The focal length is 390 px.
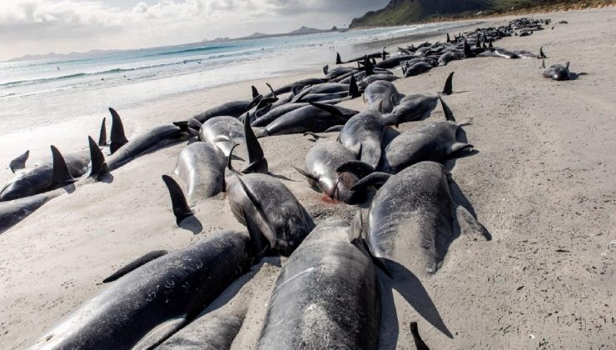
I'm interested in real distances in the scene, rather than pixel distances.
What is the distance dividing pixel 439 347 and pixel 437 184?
187cm

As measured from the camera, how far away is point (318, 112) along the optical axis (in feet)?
25.4

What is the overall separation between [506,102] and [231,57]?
3770cm

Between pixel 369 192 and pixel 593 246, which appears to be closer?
pixel 593 246

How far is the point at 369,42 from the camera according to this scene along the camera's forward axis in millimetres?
39969

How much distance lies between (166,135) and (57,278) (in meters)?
4.99

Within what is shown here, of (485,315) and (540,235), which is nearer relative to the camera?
(485,315)

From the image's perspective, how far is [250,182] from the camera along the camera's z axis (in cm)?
460

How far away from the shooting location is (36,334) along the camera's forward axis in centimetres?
307

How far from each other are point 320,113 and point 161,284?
5.28 metres

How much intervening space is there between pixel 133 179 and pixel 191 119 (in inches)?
112

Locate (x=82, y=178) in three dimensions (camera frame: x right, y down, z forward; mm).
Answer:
(-3968, 66, 6895)

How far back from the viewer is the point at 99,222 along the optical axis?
494 centimetres

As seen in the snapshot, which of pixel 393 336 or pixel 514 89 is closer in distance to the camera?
pixel 393 336

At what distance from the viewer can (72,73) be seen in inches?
1444

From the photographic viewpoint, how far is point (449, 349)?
2418 mm

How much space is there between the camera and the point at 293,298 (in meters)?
2.56

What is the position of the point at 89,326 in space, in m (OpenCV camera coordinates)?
(-1.53, 1.06, 2.74)

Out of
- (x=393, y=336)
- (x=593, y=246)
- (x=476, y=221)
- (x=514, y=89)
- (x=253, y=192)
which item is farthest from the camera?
(x=514, y=89)

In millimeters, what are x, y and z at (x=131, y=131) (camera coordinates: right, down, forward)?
(-4622, -1147, 10273)

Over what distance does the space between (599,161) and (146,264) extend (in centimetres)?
480

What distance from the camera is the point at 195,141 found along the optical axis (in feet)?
27.2

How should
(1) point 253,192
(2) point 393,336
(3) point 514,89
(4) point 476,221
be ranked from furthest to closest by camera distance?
1. (3) point 514,89
2. (1) point 253,192
3. (4) point 476,221
4. (2) point 393,336
